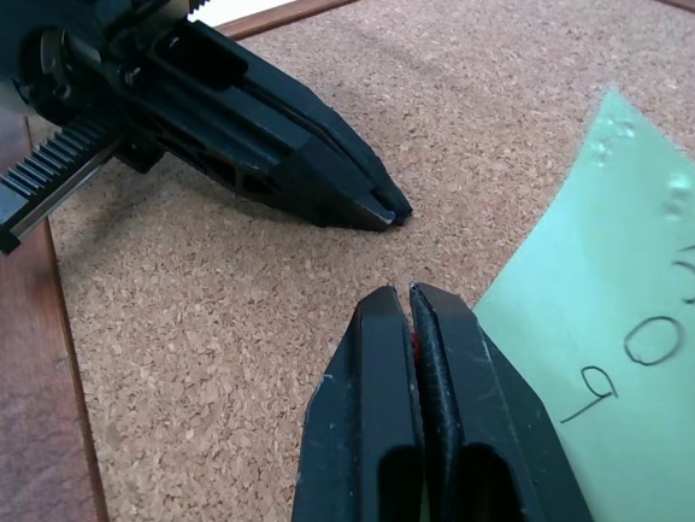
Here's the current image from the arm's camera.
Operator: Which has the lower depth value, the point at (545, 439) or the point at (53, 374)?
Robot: the point at (545, 439)
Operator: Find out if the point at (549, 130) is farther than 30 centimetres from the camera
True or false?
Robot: false
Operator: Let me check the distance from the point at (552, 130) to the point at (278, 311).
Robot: 10.5 centimetres
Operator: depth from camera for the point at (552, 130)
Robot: 15.1 centimetres
